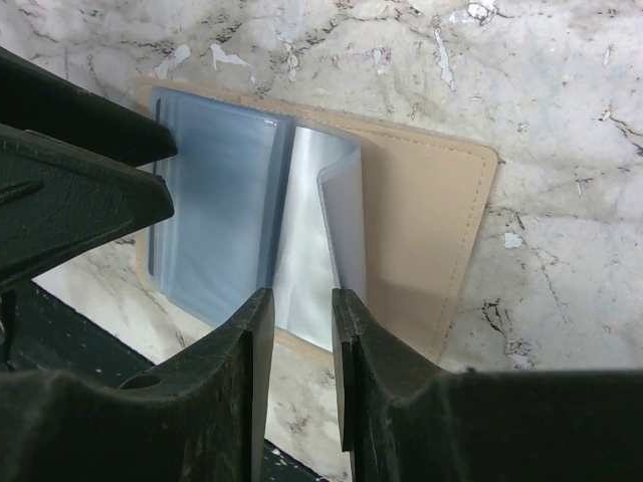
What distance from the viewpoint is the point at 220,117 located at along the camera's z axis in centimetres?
17.1

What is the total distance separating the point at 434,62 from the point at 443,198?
4.5cm

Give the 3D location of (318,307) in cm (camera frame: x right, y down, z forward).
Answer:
(-0.1, 2.8, 18.1)

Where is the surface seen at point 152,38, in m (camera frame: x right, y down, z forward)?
(-0.073, -0.088, 0.188)

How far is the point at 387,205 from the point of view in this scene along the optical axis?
162mm

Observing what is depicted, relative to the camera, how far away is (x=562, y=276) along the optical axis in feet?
0.466

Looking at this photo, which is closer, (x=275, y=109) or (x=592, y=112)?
(x=592, y=112)

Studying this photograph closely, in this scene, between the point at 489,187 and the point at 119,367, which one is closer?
the point at 489,187

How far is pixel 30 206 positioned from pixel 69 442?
110 millimetres

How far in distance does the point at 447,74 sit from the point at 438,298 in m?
0.079

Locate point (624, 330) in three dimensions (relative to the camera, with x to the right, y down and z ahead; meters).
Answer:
(0.098, 0.029, 0.138)

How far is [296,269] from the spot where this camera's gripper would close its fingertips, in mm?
31

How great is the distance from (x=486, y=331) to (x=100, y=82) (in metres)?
0.206

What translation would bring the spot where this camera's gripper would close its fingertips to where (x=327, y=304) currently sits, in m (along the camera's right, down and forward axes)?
(0.008, 0.007, 0.029)

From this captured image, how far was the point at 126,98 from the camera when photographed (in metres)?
0.205

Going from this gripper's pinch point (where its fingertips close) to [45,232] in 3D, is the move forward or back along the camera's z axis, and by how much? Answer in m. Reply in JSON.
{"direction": "back", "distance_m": 0.022}

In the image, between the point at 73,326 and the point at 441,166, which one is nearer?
the point at 441,166

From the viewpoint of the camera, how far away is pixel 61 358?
29.9cm

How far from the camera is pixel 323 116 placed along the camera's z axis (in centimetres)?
16.3

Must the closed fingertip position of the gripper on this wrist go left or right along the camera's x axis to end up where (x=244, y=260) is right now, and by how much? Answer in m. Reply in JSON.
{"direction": "left", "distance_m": 0.026}

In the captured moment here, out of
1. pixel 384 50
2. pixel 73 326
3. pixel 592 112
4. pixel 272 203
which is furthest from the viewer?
pixel 73 326

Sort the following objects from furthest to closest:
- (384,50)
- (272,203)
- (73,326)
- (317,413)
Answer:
(73,326) → (317,413) → (272,203) → (384,50)

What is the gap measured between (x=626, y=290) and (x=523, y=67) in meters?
0.076

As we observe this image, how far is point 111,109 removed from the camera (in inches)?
6.68

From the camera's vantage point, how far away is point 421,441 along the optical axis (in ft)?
0.136

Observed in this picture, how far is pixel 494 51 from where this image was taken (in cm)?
13.3
